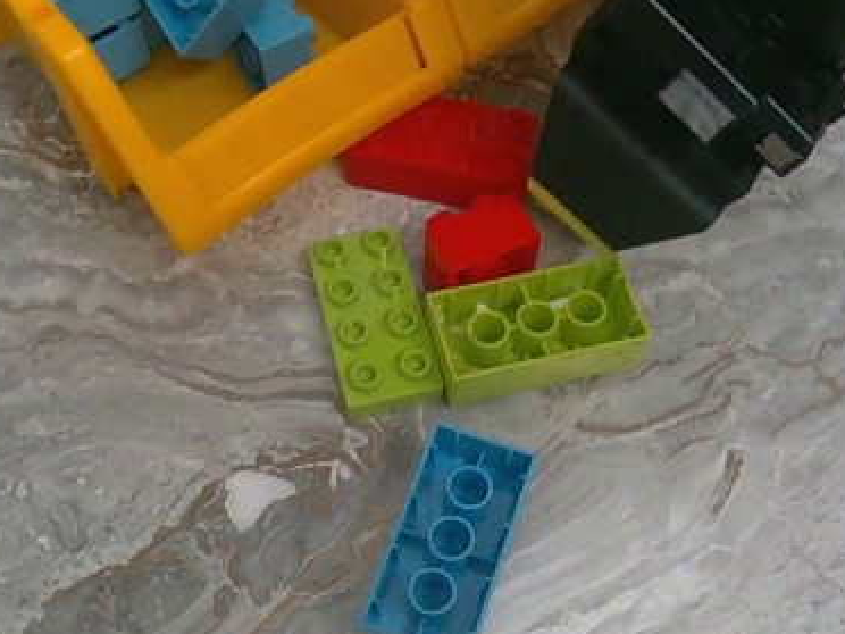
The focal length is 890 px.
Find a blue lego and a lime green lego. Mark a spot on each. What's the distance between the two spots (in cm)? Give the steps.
Blue lego: pixel (437, 580), depth ≈ 24.9 cm
Lime green lego: pixel (382, 346), depth ≈ 28.7 cm
Difference across the image ≈ 7.2 cm
Depth difference = 28.7 - 24.9 = 3.8 cm
Straight-line distance = √(difference across the image² + depth difference²) = √(7.2² + 3.8²) = 8.1 cm
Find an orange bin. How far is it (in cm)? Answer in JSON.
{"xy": [210, 148], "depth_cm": 27.1}
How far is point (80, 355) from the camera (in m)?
0.294
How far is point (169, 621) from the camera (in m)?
0.261
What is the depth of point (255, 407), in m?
0.288
